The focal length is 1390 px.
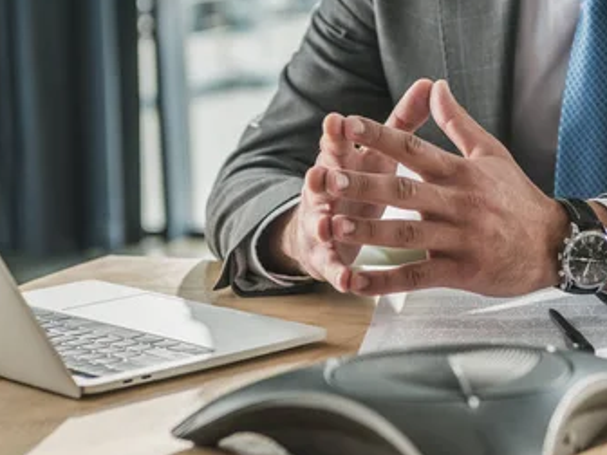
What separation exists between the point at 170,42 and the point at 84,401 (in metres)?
3.12

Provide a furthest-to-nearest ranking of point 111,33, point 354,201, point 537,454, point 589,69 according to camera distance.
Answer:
point 111,33, point 589,69, point 354,201, point 537,454

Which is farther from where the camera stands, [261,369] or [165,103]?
[165,103]

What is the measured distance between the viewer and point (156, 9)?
12.8 ft

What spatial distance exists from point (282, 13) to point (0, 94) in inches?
33.8

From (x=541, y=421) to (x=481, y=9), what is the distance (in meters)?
0.92

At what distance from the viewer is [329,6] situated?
165 centimetres

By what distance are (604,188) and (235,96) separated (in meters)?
2.89

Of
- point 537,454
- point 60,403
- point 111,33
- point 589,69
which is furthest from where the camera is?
point 111,33

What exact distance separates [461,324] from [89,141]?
2991 millimetres

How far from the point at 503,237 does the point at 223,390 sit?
27 cm

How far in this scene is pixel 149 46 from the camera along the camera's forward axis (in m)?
3.91

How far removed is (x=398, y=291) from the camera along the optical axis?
105 centimetres

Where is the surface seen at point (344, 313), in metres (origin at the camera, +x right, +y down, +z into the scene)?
(0.03, 0.07, 1.09)

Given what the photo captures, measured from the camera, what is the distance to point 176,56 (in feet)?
13.0

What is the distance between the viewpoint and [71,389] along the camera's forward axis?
0.87m

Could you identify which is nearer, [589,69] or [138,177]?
[589,69]

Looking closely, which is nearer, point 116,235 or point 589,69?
point 589,69

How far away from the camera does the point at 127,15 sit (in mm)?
3869

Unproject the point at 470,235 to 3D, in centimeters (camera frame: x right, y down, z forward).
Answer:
(12, 1, 104)

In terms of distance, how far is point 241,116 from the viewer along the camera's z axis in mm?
4294

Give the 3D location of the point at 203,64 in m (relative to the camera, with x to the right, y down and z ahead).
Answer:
(-0.30, -0.49, 4.20)

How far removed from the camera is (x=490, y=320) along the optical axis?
41.0 inches
